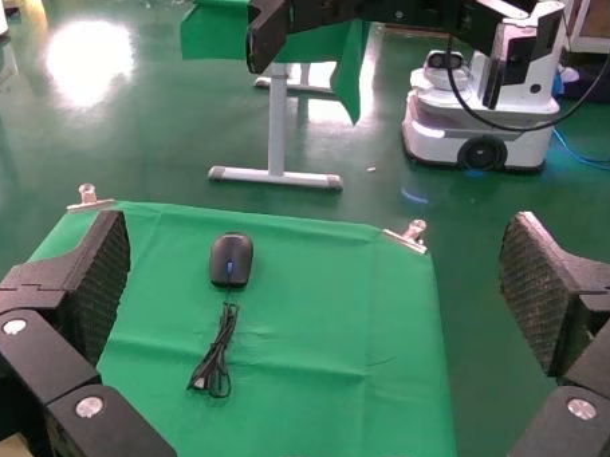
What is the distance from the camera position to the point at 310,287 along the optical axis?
2.694 ft

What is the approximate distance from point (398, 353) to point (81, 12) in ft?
13.23

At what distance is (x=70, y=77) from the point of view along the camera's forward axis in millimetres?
3105

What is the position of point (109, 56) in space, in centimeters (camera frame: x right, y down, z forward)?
(-115.5, -101.2, 334.1)

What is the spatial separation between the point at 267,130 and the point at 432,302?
2.00 metres

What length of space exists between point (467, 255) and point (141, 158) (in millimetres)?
1382

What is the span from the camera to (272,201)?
2248 millimetres

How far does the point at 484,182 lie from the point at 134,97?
5.780 ft

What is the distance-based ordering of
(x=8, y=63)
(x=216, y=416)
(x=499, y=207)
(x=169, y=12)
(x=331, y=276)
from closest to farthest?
(x=216, y=416) → (x=331, y=276) → (x=499, y=207) → (x=8, y=63) → (x=169, y=12)

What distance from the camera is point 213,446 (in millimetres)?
615

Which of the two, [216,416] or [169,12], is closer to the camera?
[216,416]

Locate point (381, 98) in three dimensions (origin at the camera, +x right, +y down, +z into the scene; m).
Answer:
(0.396, -0.682, 3.043)

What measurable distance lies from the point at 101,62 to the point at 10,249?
1.71 meters

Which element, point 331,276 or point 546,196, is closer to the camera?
point 331,276

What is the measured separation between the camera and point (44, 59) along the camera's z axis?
3.27 meters

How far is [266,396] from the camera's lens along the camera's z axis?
0.67m

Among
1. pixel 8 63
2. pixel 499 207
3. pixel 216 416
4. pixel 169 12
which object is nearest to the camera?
pixel 216 416

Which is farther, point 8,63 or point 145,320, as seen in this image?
point 8,63

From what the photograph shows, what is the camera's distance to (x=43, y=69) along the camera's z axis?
317.6 cm

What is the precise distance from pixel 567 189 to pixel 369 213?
862 mm

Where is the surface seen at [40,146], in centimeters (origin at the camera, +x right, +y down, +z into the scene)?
(-116.4, -36.0, 250.0)

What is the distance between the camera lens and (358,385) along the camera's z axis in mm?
692

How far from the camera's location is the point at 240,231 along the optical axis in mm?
910
